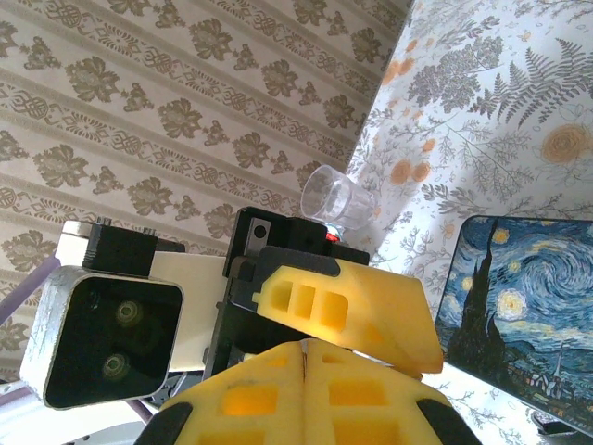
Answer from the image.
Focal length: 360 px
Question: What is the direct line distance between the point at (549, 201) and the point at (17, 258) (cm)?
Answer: Best guess: 71.0cm.

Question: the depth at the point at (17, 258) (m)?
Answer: About 0.552m.

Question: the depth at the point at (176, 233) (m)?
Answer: Around 0.645m.

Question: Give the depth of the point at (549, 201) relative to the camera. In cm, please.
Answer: 33.8cm.

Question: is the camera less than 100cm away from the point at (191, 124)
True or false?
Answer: true

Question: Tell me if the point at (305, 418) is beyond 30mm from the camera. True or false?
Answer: true

